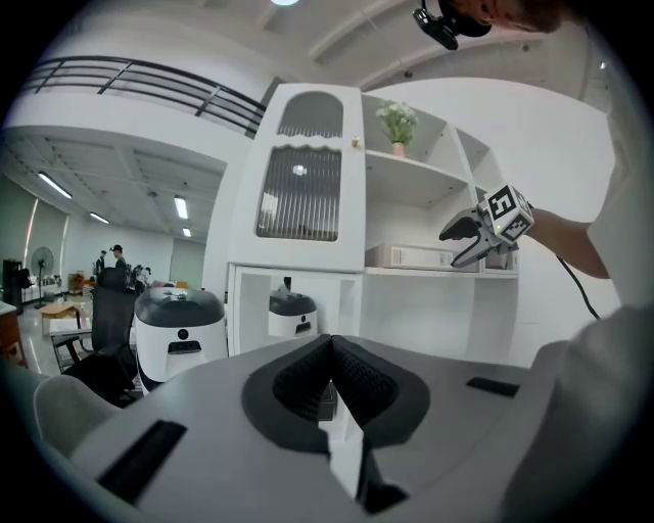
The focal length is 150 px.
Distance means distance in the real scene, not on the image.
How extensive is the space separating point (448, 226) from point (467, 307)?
1.963ft

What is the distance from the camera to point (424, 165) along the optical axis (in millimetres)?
369

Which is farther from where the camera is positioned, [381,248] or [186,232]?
[186,232]

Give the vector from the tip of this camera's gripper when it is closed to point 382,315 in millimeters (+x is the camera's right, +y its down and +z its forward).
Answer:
(307, 272, 732)

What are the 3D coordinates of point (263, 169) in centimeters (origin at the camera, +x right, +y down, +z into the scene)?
(-15.6, -21.6, 32.2)

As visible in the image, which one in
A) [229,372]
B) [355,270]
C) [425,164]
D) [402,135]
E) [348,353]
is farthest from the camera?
[402,135]

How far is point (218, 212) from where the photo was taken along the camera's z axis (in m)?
1.385

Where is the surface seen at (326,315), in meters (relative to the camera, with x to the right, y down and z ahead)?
(-0.018, 0.509, 1.356)

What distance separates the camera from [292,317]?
1031 mm

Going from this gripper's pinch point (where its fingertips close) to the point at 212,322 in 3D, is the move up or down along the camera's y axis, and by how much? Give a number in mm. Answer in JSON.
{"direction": "down", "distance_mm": 274}

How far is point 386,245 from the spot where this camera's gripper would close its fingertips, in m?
0.272

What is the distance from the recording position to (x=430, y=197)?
524mm

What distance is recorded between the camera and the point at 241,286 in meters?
0.315

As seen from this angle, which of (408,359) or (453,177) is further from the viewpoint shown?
(453,177)

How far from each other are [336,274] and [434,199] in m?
0.535

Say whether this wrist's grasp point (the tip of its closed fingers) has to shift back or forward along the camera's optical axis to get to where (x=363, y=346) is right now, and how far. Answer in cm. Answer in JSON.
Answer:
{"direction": "back", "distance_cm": 2.0}

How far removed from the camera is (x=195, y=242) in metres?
4.233

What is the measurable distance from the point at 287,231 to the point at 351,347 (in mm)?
276

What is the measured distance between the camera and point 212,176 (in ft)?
5.371

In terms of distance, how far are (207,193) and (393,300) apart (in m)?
2.969

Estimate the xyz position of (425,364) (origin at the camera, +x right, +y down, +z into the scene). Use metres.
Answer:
(0.049, 0.053, 0.061)

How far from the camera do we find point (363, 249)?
0.318m

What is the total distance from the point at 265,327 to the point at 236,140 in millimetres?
1993

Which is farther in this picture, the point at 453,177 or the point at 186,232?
the point at 186,232

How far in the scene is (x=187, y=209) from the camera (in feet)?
8.179

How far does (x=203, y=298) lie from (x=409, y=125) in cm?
125.5

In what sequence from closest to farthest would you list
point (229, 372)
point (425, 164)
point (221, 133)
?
point (229, 372) → point (425, 164) → point (221, 133)
